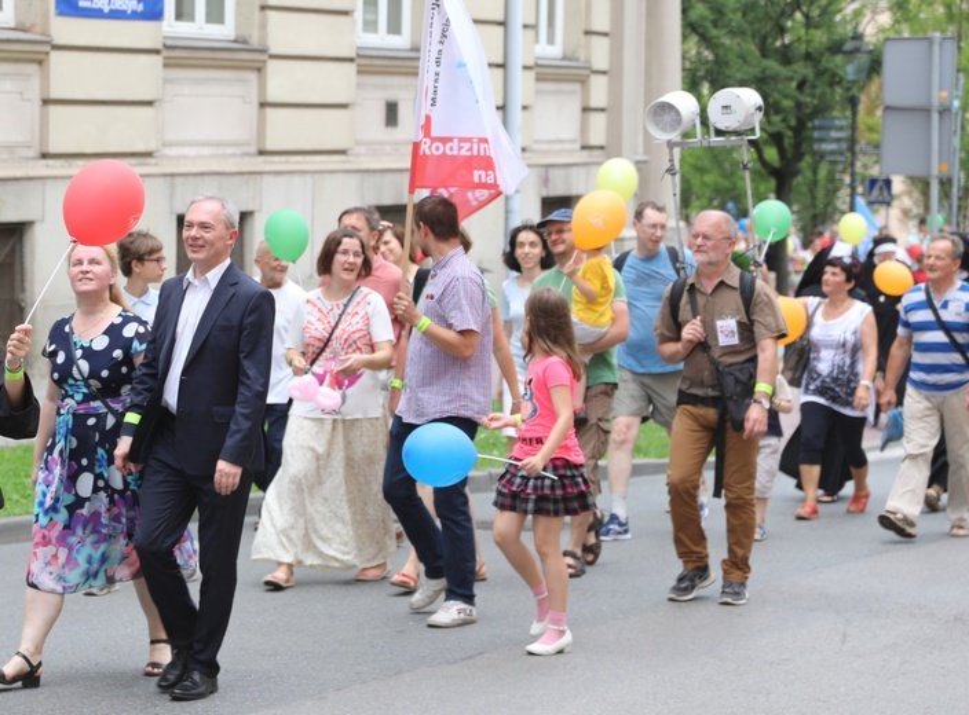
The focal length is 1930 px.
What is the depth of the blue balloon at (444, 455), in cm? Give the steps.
Opposite edges: (401, 455), (478, 455)
Physical size ≈ 30.6 cm
Apparent size = 478 − 401 = 77 px
Distance from the camera = focal length × physical size ÷ apparent size = 1930 × 30.6 ÷ 77 = 767.0 cm
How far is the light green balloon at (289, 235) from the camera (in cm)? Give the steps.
Opposite edges: (286, 208), (286, 262)
Physical size ≈ 28.8 cm
Apparent size = 262 − 208 = 54 px
Distance from the camera = focal length × physical size ÷ apparent size = 1930 × 28.8 ÷ 54 = 1029.3 cm
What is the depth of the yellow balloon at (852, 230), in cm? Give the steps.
Opposite edges: (853, 211), (853, 246)
Physical size ≈ 30.7 cm
Apparent size = 246 − 211 = 35 px
Distance from the camera = focal length × physical size ÷ apparent size = 1930 × 30.7 ÷ 35 = 1692.9 cm
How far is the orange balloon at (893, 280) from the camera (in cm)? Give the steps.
Opposite edges: (872, 278), (914, 278)
Physical size ≈ 29.9 cm
Apparent size = 914 − 872 = 42 px
Distance from the camera = focal length × physical size ÷ apparent size = 1930 × 29.9 ÷ 42 = 1374.0 cm
